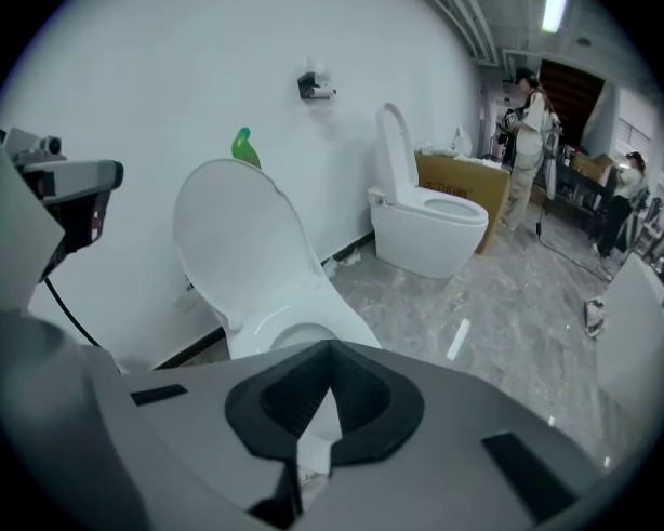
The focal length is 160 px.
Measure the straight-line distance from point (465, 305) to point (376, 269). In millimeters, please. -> 612 mm.
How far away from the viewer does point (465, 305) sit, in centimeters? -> 79.9 cm.
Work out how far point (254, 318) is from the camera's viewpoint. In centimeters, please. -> 46.7 cm.
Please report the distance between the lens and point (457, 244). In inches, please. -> 29.0 in.
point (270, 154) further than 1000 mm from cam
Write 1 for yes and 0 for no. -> 0
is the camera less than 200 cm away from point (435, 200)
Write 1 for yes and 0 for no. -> 1
